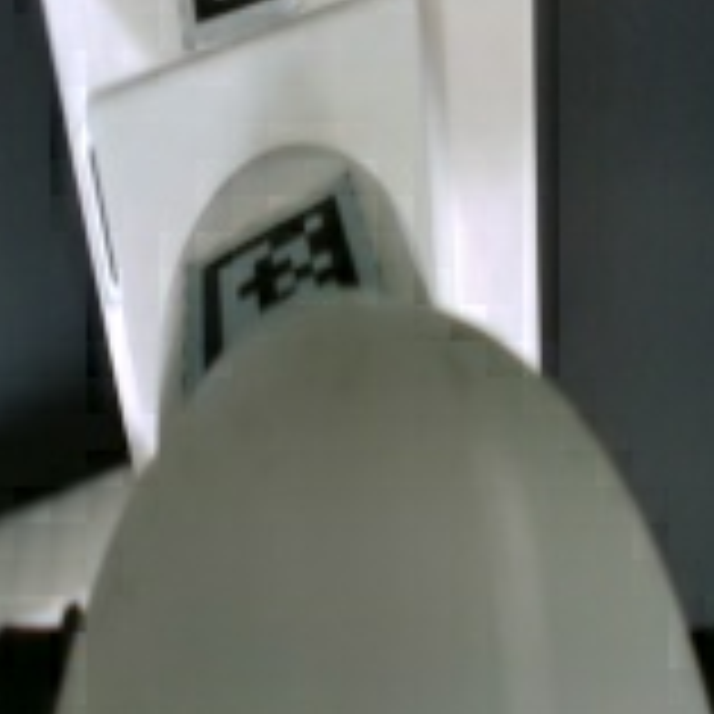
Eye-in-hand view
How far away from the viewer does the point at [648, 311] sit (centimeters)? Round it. 23 centimeters.
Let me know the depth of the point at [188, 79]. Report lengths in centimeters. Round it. 12 centimeters.
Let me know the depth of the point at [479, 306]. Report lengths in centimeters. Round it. 18 centimeters.
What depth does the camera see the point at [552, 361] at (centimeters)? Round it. 22 centimeters.
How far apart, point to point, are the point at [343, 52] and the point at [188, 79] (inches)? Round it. 1 inch.
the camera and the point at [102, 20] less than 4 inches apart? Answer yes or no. No.
